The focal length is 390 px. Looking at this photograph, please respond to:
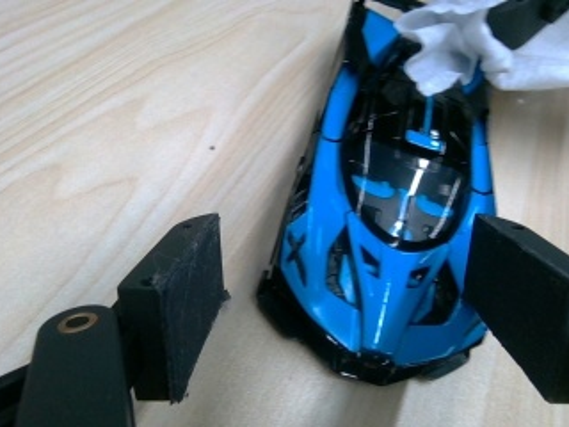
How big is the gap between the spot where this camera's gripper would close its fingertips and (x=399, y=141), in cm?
3.7

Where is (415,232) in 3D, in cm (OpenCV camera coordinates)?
(3.8, 0.5, 11.0)

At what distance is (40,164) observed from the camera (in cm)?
12.8

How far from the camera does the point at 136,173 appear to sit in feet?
0.434

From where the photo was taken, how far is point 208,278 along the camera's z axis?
86mm

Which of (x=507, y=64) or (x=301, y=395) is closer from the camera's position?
(x=301, y=395)

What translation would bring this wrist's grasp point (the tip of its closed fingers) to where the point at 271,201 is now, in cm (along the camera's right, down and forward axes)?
(-2.2, -1.2, 2.3)

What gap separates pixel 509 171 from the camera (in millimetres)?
165

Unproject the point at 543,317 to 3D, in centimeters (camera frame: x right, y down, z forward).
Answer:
(4.6, 1.8, 6.5)

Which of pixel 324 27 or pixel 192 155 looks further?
pixel 324 27

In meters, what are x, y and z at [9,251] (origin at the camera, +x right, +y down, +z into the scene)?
(-0.076, 0.011, 0.112)

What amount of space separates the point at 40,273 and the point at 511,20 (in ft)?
0.578

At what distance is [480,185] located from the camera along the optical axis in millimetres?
118

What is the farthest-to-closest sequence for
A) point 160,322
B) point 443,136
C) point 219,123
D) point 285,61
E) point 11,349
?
1. point 285,61
2. point 219,123
3. point 443,136
4. point 11,349
5. point 160,322

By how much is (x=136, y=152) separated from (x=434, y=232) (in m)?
0.102

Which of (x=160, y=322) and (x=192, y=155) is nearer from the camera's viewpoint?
(x=160, y=322)

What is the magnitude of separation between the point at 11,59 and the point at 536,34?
0.648 ft

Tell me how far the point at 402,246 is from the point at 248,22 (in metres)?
0.139

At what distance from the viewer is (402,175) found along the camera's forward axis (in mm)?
117

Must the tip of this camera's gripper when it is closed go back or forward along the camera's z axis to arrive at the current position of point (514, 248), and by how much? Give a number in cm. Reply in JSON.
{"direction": "back", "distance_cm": 4.0}

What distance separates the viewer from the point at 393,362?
0.319ft

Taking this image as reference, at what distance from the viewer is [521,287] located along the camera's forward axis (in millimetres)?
70

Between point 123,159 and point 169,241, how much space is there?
0.226ft

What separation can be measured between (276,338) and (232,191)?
0.052 metres

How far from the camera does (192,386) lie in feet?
0.332

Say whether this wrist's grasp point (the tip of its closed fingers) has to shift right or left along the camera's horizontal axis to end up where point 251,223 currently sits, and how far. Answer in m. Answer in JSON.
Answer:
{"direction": "left", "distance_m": 0.028}

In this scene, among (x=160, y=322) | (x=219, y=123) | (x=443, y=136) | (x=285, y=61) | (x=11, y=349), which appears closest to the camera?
(x=160, y=322)
